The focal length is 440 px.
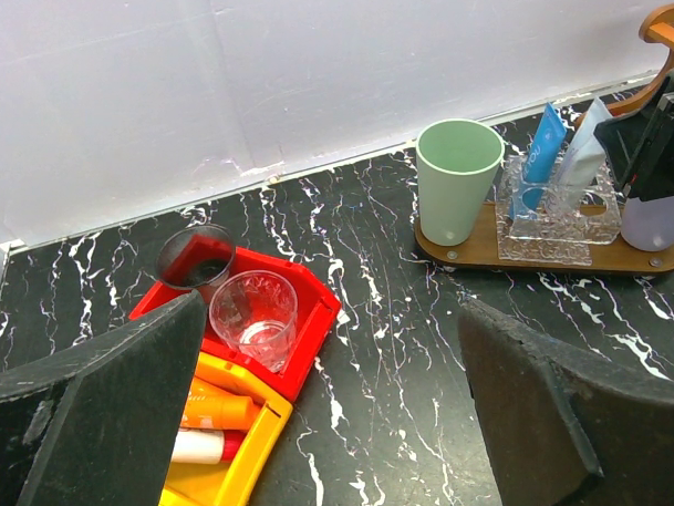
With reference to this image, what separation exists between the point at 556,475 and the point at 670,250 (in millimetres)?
520

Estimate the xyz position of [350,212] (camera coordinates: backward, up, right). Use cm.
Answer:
(-60.4, 5.7, 1.8)

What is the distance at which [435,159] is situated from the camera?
482mm

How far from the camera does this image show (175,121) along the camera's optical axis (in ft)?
1.886

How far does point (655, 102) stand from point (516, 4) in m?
0.380

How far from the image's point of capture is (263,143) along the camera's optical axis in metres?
0.640

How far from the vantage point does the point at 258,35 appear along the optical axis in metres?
0.530

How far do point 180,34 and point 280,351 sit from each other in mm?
382

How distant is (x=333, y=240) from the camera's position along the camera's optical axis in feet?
1.885

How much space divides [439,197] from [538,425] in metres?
0.376

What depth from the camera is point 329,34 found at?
55.5 centimetres

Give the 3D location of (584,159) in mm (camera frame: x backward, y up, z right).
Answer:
(-435, 94, 250)

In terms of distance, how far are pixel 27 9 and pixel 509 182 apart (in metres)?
0.540

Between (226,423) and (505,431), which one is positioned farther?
(226,423)

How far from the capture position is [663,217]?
17.34 inches

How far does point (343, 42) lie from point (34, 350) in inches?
21.37

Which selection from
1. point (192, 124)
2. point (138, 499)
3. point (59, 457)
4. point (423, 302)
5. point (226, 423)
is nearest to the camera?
point (59, 457)

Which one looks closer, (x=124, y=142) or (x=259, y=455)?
(x=259, y=455)

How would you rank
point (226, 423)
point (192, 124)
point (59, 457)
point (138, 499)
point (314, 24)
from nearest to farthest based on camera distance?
1. point (59, 457)
2. point (138, 499)
3. point (226, 423)
4. point (314, 24)
5. point (192, 124)

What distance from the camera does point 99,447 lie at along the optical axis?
8.5 centimetres

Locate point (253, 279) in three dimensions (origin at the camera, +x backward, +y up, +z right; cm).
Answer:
(-44.1, -2.7, -8.4)

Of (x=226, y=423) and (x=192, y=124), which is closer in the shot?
(x=226, y=423)

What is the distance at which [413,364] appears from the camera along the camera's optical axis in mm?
460
